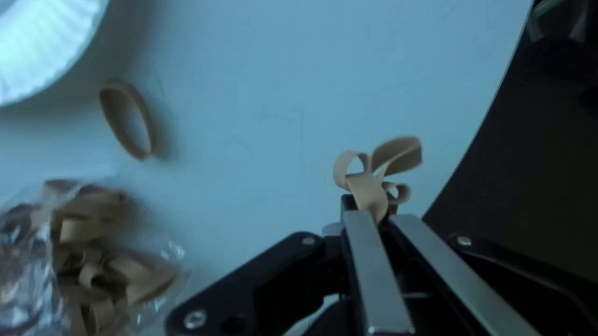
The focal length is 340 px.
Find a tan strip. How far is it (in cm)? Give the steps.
Location: (115, 87)
Edge pixels: (110, 81), (148, 156)
Size in the image = sqrt((148 - 110)**2 + (156 - 81)**2) = 84 px
Real size ~ 5.4 cm
Depth = focal length * real size / size in the image = 340 * 5.4 / 84 = 21.9 cm
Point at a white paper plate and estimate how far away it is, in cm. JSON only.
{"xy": [48, 27], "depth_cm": 19.0}
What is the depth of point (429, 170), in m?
0.278
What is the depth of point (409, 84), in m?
0.233
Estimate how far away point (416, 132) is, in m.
0.256
